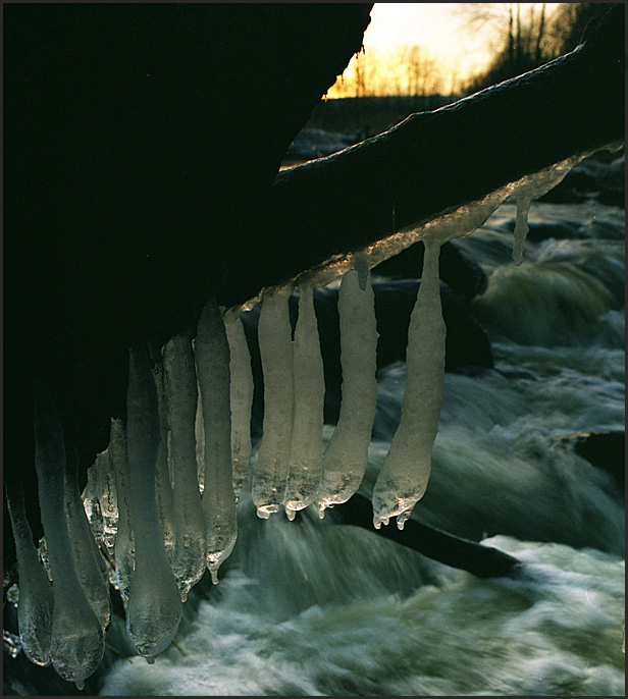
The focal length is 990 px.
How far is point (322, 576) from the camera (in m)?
2.704
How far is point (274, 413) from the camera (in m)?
1.369
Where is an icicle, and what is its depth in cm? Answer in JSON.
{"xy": [145, 521], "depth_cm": 119.8}
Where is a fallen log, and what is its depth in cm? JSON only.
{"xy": [429, 542], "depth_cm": 242.9}
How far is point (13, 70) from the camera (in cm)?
101.8
